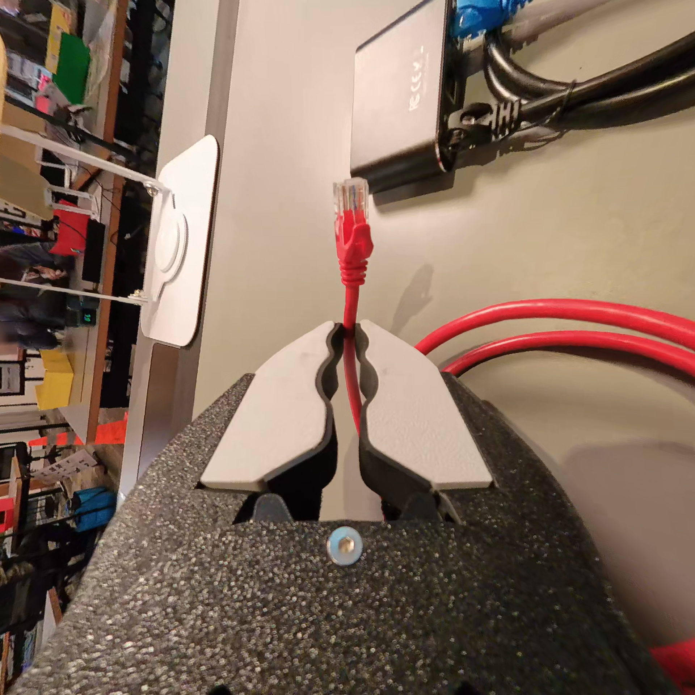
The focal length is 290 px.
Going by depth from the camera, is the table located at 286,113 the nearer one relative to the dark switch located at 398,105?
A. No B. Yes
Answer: A
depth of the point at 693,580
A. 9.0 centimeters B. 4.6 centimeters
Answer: A
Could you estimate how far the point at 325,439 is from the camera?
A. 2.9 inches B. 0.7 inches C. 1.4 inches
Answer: A
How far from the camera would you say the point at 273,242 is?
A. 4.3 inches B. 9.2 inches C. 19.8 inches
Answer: B
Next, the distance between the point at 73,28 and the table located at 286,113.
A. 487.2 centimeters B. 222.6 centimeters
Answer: B
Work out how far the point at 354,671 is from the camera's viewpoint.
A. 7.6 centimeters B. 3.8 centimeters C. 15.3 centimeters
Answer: B
